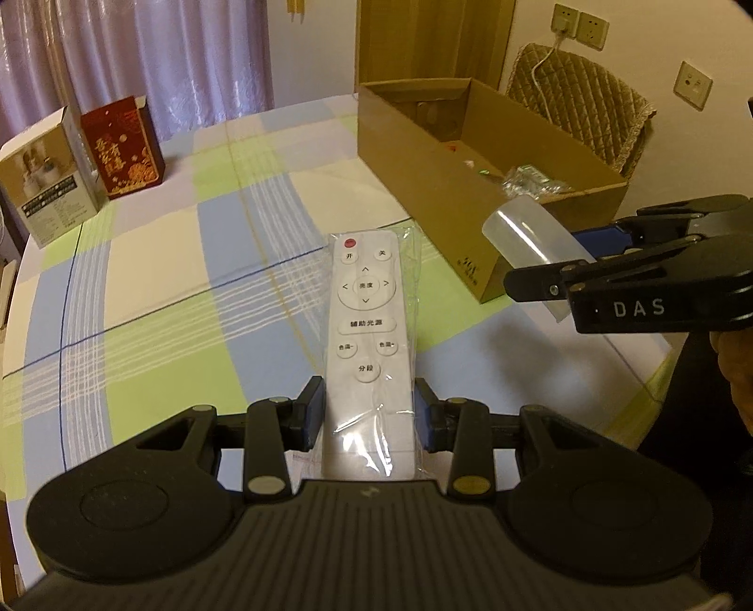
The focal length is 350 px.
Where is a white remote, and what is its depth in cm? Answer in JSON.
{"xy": [367, 440], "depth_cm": 13.6}
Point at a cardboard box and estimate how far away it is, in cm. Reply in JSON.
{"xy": [409, 121], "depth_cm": 35.7}
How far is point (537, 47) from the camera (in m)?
0.68
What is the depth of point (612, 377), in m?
0.31
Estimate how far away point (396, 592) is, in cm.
3.6
